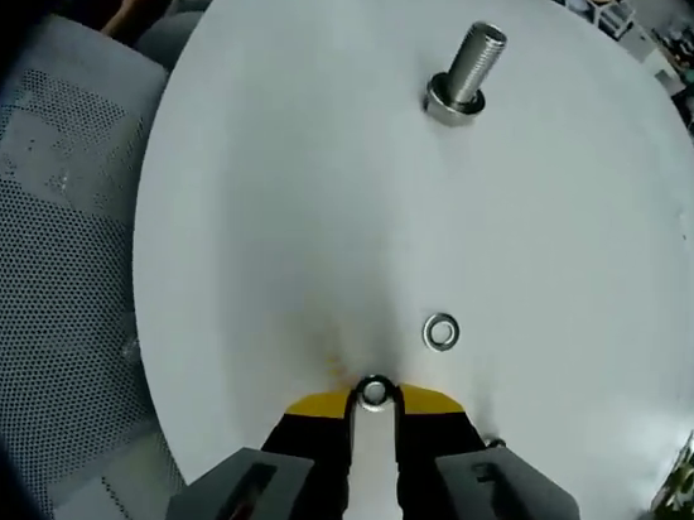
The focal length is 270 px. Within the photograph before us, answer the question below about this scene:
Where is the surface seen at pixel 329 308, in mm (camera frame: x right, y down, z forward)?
(-8, 23, 124)

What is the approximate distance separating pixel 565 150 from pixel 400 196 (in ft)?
0.48

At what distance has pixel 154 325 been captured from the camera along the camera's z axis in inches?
4.84

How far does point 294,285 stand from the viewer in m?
0.13

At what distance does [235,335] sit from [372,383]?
72 mm

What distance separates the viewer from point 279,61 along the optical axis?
148 millimetres

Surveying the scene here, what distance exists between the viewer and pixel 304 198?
132mm

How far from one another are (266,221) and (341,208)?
0.125 feet

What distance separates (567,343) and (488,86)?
18.6 centimetres

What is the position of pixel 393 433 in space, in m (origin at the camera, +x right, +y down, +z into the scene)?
(0.022, 0.088, 0.113)

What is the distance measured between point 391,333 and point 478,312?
0.05m

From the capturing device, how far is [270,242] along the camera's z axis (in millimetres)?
129

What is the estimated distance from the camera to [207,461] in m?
0.11

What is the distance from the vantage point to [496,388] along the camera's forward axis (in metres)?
0.12

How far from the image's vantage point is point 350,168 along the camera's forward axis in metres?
0.13

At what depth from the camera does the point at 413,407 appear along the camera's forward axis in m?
0.08

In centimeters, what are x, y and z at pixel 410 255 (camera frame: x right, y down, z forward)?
(3.1, -0.2, 12.7)

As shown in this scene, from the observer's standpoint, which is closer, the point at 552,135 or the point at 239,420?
the point at 239,420

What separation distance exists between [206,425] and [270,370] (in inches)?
2.29

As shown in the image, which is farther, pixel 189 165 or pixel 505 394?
pixel 189 165
